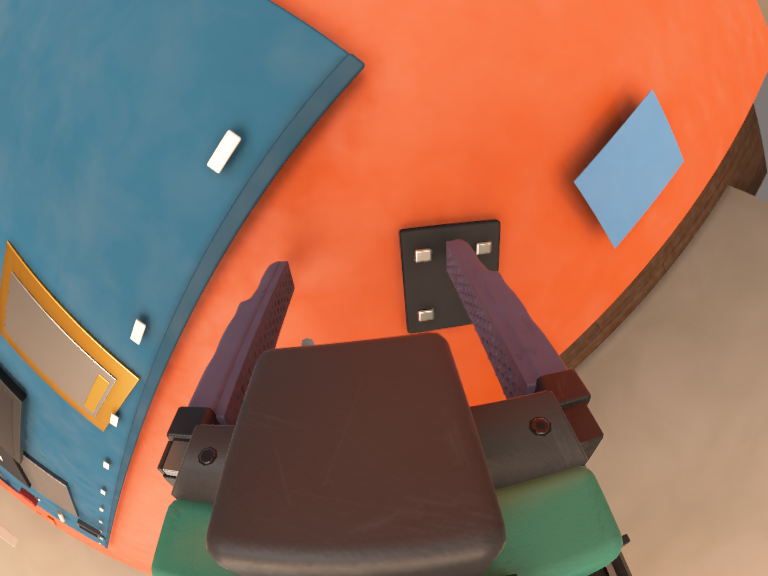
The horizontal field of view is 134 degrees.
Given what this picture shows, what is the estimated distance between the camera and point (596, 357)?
1.271 metres

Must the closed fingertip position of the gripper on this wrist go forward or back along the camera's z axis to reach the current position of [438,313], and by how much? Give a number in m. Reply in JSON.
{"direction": "forward", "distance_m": 0.036}

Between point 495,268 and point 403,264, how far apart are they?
0.188 ft

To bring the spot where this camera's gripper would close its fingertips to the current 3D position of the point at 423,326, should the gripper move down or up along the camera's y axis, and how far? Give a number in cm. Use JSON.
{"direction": "down", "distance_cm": 3.7}

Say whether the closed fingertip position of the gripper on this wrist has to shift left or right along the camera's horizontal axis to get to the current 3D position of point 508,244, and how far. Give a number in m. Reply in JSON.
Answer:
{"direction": "right", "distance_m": 0.085}

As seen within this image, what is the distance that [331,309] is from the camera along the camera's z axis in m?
0.202

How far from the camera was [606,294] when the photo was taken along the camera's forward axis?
0.220 metres

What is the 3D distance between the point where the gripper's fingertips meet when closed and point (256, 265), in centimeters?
6.9

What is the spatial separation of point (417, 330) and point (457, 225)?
7.2 centimetres

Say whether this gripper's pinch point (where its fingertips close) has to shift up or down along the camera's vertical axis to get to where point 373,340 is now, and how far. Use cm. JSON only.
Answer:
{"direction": "down", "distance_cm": 2.0}

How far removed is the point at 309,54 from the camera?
11.8 cm

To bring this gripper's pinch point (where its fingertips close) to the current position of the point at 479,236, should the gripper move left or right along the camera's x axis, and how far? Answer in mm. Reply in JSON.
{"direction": "right", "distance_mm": 63}

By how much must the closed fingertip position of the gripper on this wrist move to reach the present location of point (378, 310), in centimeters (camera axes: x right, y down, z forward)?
(0.5, 2.6, 3.7)

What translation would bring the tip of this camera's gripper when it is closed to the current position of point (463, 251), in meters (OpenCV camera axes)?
(0.045, -0.005, -0.019)

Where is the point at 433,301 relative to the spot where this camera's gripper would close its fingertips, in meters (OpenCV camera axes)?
(0.038, 0.020, 0.031)

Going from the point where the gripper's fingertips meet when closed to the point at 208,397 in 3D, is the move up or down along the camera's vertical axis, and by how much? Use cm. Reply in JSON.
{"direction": "down", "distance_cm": 4.4}

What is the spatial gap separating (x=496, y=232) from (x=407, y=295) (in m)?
0.065

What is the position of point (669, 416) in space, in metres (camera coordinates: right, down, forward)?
(1.075, 0.484, 0.837)

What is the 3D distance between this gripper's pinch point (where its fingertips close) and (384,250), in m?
0.023

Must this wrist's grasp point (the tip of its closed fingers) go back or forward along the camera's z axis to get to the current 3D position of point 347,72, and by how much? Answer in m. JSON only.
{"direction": "back", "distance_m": 0.047}
